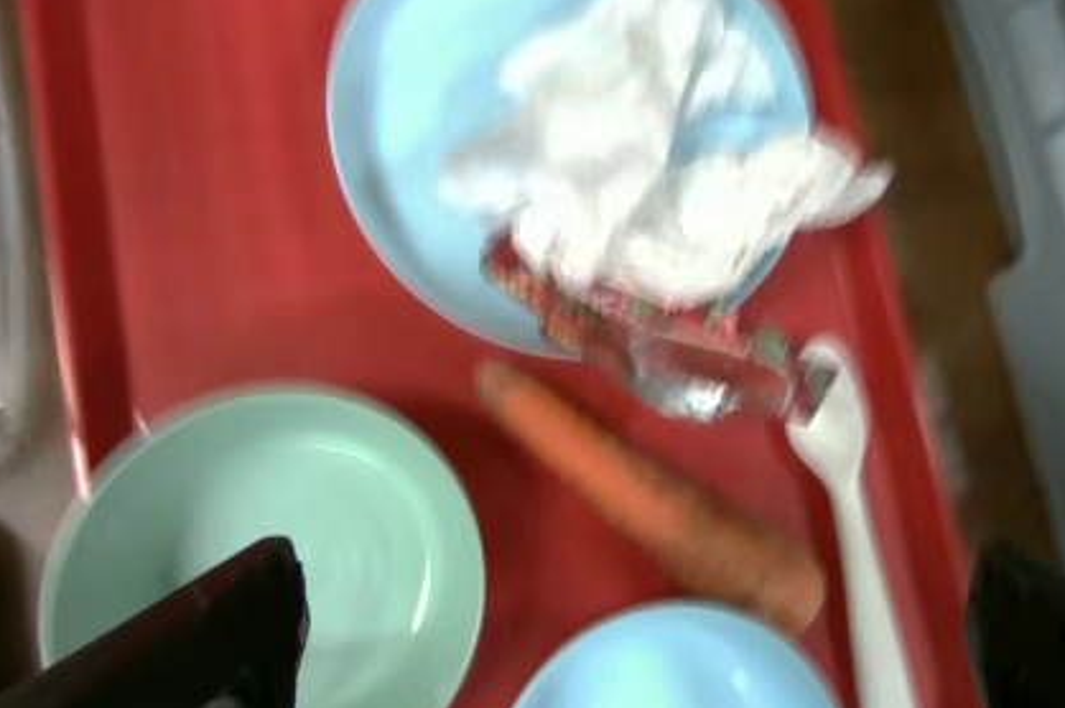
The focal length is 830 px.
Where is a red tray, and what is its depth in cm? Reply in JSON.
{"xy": [225, 286], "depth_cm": 29.3}
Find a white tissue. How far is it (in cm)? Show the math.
Pixel: (656, 230)
Edges: (534, 39), (748, 271)
Size in pixels = sqrt((748 - 534)**2 + (271 - 39)**2) = 316 px
True size ~ 11.6 cm
Depth = focal length * true size / size in pixels = 830 * 11.6 / 316 = 30.5 cm
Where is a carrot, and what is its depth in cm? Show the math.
Pixel: (724, 553)
Edges: (487, 409), (817, 611)
Size in pixels = sqrt((817 - 487)**2 + (611 - 409)**2) = 387 px
True size ~ 13.5 cm
Depth = focal length * true size / size in pixels = 830 * 13.5 / 387 = 29.0 cm
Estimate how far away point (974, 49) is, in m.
0.353
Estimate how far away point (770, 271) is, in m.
0.341
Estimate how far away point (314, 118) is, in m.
0.311
